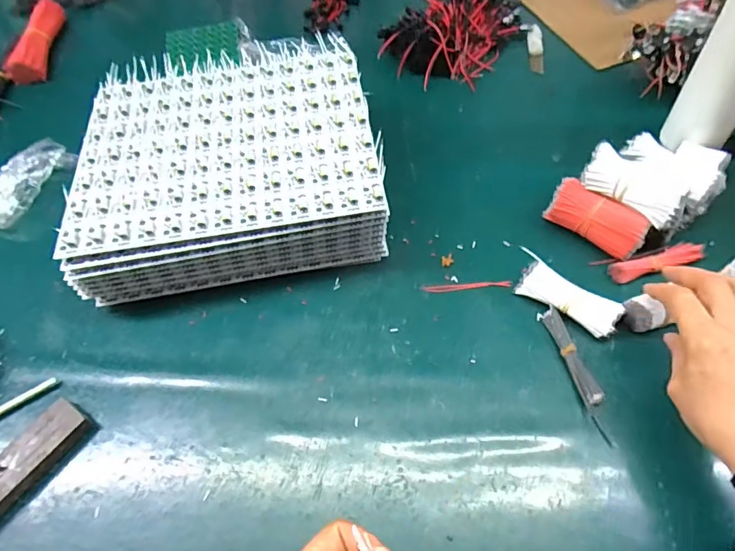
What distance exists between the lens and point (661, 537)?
0.35 metres

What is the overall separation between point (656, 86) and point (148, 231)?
60.7cm

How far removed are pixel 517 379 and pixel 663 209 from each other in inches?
8.17

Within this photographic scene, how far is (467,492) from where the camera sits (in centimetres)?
37.9

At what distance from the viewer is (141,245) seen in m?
0.43

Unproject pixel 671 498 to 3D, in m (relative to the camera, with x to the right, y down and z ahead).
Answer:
(0.228, 0.167, 0.370)

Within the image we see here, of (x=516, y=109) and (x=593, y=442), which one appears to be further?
(x=516, y=109)

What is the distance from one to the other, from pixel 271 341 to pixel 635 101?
1.728 ft

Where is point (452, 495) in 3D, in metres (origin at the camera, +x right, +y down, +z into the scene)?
(0.065, 0.169, 0.379)

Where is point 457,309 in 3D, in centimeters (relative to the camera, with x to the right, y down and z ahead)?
(8.7, 3.3, 47.2)

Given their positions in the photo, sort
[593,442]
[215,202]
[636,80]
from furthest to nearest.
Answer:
[636,80]
[215,202]
[593,442]

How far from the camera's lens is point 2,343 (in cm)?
48.4

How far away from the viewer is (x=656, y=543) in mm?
352

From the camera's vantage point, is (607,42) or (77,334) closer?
(77,334)

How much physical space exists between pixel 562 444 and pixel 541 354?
79mm

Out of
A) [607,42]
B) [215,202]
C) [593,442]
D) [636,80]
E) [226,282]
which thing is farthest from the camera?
[607,42]

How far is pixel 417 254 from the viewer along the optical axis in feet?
1.67

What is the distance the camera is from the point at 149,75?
1.802 feet

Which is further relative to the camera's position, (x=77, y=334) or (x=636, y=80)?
(x=636, y=80)

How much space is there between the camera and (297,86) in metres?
0.53

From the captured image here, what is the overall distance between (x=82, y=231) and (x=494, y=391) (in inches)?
15.17

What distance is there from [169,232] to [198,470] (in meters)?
0.20

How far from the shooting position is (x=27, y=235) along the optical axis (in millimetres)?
568
